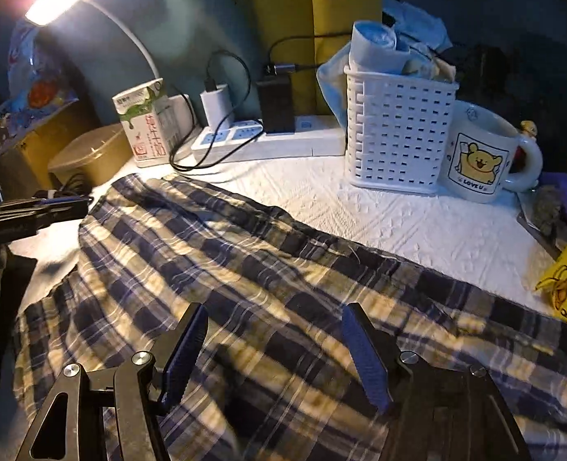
In this picture, how far from the camera is the bear mug at pixel (482, 155)? (Unit: cm)
17.4
The plaid pants at pixel (277, 290) vs the white basket at pixel (398, 126): is the first one nearer the camera?
yes
Of point (380, 139) and point (173, 302), is the latter farther from the camera?
no
depth from camera for point (401, 197)
(Unit: cm)
22.3
In this picture, how far from the camera is point (368, 291)? (Unit: cm)
13.4
The plaid pants at pixel (277, 290) from the bear mug at pixel (482, 155), distance? (Unit: cm)
22.0
What is the distance between the camera and point (322, 30)? (Unit: cm)
20.1
